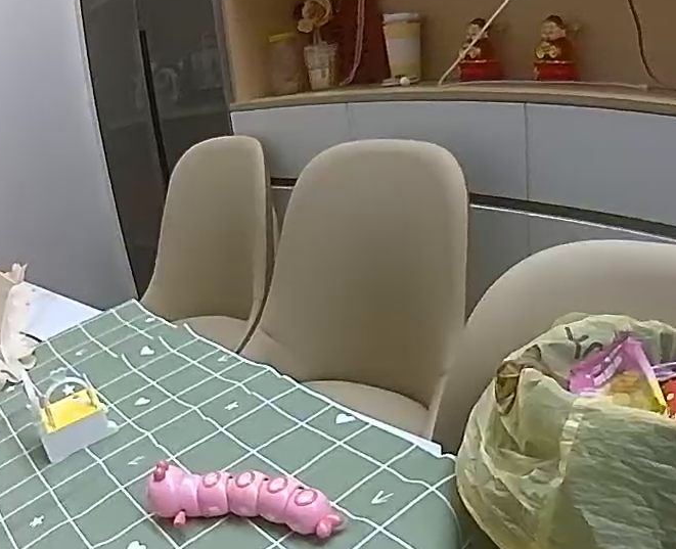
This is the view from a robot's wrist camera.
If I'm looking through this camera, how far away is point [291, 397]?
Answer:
21.6 in
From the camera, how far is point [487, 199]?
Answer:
45.1 in
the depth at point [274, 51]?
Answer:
62.3 in
